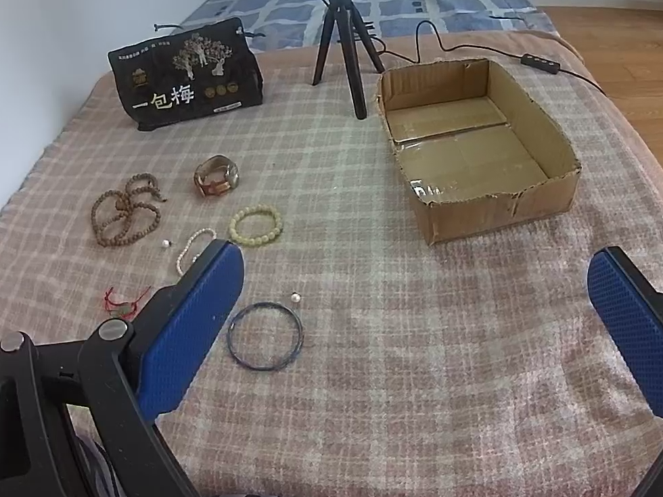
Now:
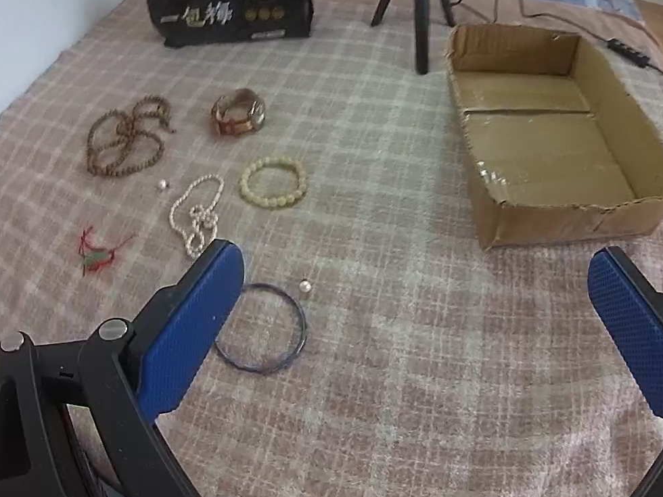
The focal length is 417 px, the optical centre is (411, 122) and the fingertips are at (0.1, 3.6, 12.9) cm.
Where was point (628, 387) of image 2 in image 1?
[568, 331]
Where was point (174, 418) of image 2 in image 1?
[209, 420]
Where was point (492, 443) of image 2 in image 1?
[463, 390]
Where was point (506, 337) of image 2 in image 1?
[458, 308]
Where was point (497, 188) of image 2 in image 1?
[433, 198]
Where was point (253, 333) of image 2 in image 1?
[261, 341]
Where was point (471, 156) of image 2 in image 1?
[405, 176]
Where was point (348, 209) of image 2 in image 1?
[318, 235]
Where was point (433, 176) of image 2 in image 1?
[381, 198]
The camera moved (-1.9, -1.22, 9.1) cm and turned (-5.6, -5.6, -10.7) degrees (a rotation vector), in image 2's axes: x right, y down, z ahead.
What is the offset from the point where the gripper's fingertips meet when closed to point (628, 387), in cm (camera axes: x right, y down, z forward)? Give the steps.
In image 1: (568, 331)
Lens distortion: too large to triangulate
Estimated depth ≈ 21.4 cm
Right of the camera ≈ 14.9 cm
Down from the camera ≈ 18.2 cm
Offset = (right, down, depth) - fingertips = (14.9, 18.2, 21.4) - (0.1, 3.6, 12.9) = (14.8, 14.6, 8.5) cm
Between the fingers? no
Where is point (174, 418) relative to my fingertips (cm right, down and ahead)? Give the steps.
In image 1: (209, 420)
Lens distortion: too large to triangulate
Estimated depth ≈ 18.9 cm
Right of the camera ≈ -15.7 cm
Down from the camera ≈ 19.6 cm
Offset = (right, down, depth) - fingertips = (-15.7, 19.6, 18.9) - (0.1, 3.6, 12.9) = (-15.8, 16.0, 6.0) cm
Between the fingers? no
